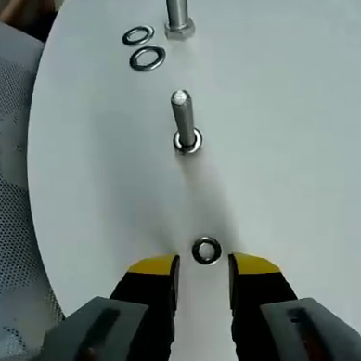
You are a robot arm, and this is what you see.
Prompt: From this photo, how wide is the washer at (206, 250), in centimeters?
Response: 2.1 cm

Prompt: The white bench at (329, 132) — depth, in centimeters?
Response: 14.7 cm

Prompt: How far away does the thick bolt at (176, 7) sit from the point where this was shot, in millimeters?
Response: 135 mm

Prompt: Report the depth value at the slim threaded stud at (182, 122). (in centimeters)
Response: 10.3 cm

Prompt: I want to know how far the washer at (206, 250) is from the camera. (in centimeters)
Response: 12.8 cm

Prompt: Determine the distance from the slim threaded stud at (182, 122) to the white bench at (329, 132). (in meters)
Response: 0.137 m

